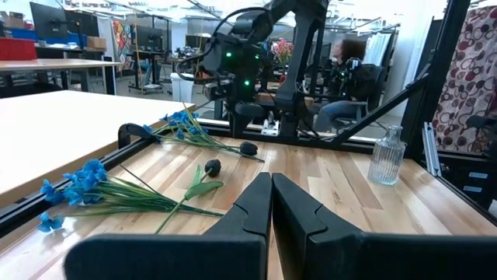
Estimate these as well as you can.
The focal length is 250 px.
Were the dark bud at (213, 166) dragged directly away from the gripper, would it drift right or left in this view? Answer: left
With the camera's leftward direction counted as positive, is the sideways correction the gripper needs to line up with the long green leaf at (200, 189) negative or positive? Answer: positive
